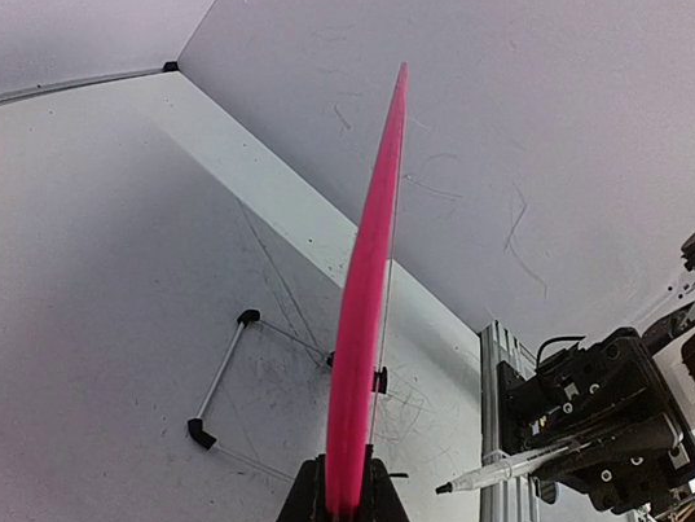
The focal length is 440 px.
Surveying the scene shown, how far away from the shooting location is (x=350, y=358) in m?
0.067

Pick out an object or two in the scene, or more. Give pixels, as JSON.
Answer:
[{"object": "wire stand", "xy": [221, 381]}]

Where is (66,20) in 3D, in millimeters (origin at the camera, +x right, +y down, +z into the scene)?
(-349, -296, 412)

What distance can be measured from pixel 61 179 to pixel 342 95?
1.487 ft

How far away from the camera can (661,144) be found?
0.570m

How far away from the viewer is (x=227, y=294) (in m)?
0.434

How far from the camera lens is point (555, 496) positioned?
538 millimetres

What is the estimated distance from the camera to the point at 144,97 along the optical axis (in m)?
0.566

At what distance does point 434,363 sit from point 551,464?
0.431m

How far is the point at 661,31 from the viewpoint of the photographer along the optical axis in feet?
1.640

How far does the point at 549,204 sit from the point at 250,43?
0.568 metres

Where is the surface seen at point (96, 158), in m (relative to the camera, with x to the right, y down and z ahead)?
(-0.279, -0.112, 0.427)

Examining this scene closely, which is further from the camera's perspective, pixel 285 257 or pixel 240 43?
pixel 240 43

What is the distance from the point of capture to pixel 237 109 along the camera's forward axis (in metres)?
0.728

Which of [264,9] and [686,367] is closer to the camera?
[686,367]

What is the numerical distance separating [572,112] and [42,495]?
764 millimetres

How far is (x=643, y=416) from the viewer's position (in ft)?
0.620

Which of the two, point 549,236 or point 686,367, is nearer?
point 686,367
